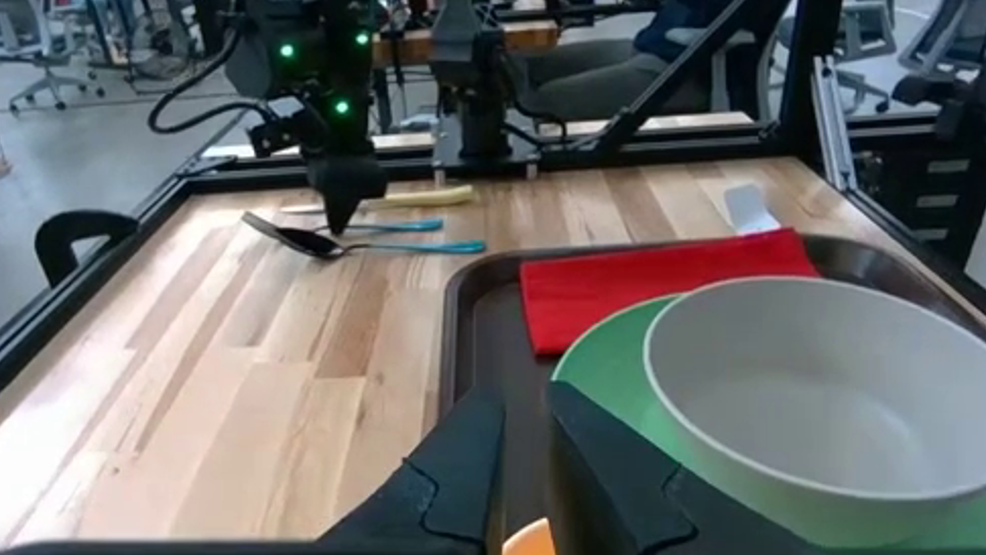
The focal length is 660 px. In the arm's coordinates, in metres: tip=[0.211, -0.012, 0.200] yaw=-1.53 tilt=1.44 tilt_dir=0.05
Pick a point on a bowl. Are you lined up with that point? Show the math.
Bowl: pixel (852, 411)
Where the gripper would land if it went straight down: below the image
Gap right in the image ≈ 0.199 m
Gap up in the image ≈ 0.219 m
Image right, in the arm's axes = (cos(yaw), sin(yaw)) = (cos(-1.53), sin(-1.53)) = (0.041, -0.999)
Image up, in the arm's axes = (-sin(yaw), cos(yaw)) = (0.999, 0.041)
Move = gap right × image right + gap up × image up = 0.199 × (0.041, -0.999) + 0.219 × (0.999, 0.041) = (0.227, -0.190) m
Goal = tip + move = (0.211, -0.012) + (0.227, -0.190) = (0.438, -0.202) m
Distance to move = √(0.227² + (-0.190)²) = 0.296 m
Lined up (within 0.02 m)? 0.296 ≥ 0.02, so no
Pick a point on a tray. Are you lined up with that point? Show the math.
Tray: pixel (490, 360)
Where the gripper would land if it went straight down: below the image
Gap right in the image ≈ -0.009 m
Gap up in the image ≈ 0.319 m
Image right, in the arm's axes = (cos(yaw), sin(yaw)) = (cos(-1.53), sin(-1.53)) = (0.041, -0.999)
Image up, in the arm's axes = (-sin(yaw), cos(yaw)) = (0.999, 0.041)
Move = gap right × image right + gap up × image up = -0.009 × (0.041, -0.999) + 0.319 × (0.999, 0.041) = (0.318, 0.022) m
Goal = tip + move = (0.211, -0.012) + (0.318, 0.022) = (0.529, 0.010) m
Distance to move = √(0.318² + 0.022²) = 0.319 m
Lined up (within 0.02 m)? 0.319 ≥ 0.02, so no
